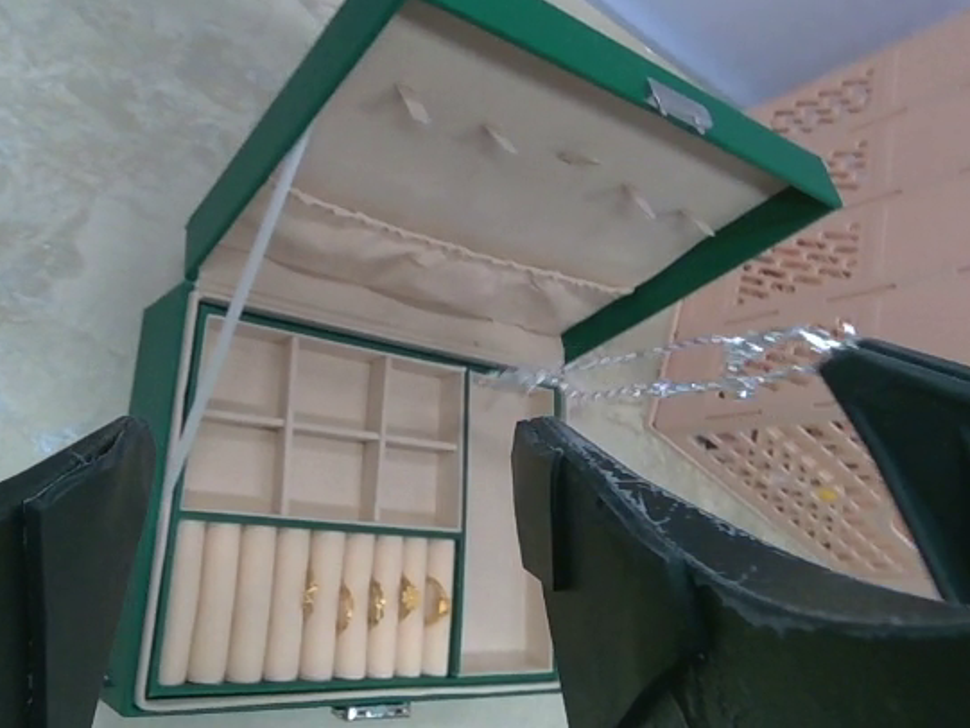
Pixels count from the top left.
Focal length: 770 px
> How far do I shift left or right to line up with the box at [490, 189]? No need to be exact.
5 cm right
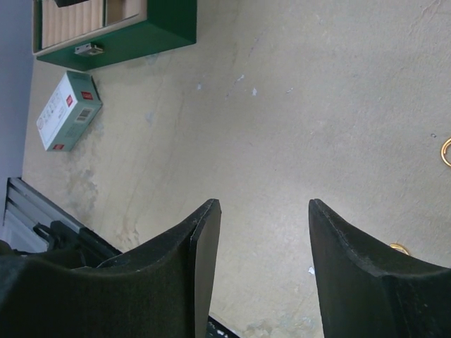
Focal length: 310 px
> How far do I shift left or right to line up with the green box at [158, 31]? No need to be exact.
10 cm left
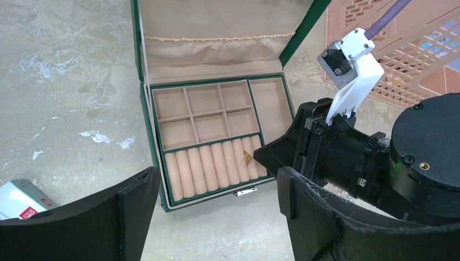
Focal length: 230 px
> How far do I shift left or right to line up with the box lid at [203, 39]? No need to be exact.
3 cm left
